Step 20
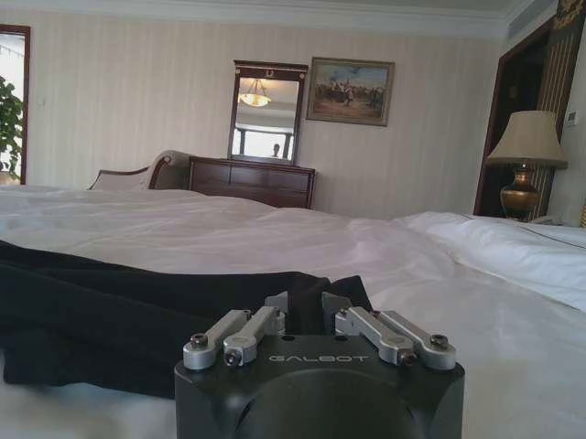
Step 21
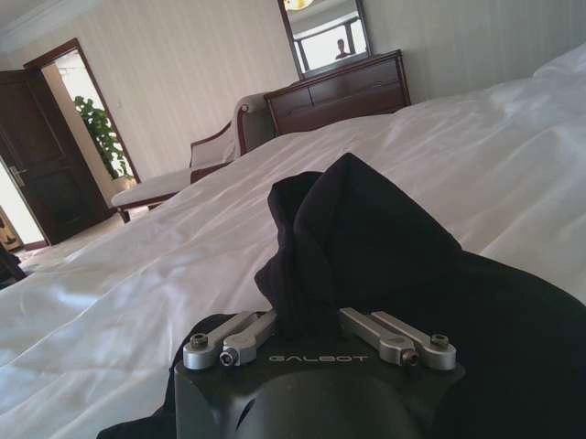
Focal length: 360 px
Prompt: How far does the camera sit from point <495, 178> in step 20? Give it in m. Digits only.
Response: 3.30

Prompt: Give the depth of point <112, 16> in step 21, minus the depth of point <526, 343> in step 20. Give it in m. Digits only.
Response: 3.41

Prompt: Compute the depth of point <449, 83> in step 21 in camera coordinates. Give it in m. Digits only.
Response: 3.08

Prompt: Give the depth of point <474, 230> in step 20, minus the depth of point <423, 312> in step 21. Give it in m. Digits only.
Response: 0.68

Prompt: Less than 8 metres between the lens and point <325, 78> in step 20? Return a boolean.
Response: True

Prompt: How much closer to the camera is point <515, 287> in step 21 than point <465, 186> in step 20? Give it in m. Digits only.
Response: 3.24

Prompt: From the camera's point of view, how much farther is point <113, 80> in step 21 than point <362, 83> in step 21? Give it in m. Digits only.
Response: 1.21

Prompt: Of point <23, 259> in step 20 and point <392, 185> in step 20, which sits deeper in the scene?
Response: point <392, 185> in step 20

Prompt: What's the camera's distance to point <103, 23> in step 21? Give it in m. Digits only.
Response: 3.79

